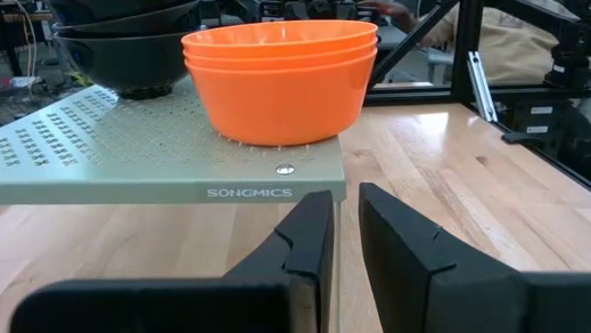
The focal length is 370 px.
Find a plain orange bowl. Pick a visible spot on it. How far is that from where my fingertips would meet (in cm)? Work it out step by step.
Where the fingertips would meet: at (340, 196), depth ≈ 11.0 cm
Plain orange bowl: at (273, 108), depth ≈ 19.0 cm
Ahead = object depth - fingertip depth = 19.0 - 11.0 = 8.0 cm
Right of the fingertips ≈ -2.7 cm
Down from the fingertips ≈ -3.1 cm
Straight-line distance = √(ahead² + right² + down²) = √(8.0² + (-2.7)² + (-3.1)²) = 9.0 cm
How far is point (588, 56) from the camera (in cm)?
76.6
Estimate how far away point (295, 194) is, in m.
0.172
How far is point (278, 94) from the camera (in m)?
0.185
